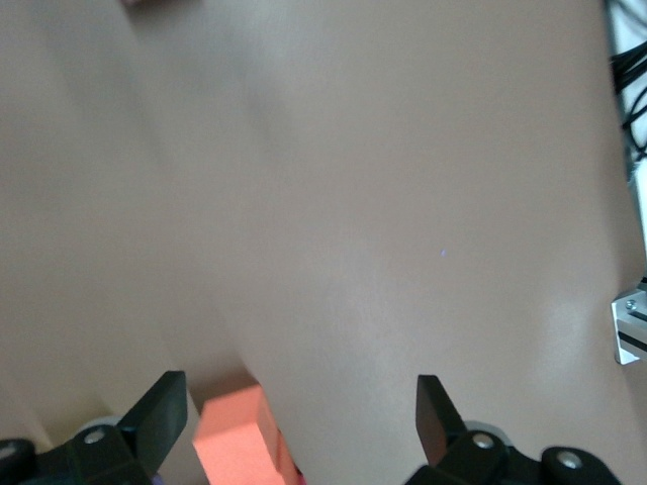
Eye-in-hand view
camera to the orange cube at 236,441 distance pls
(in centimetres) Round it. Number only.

34

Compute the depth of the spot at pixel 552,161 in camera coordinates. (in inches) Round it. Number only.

15

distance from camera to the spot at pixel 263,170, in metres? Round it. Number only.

0.36

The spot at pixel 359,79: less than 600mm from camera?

Yep

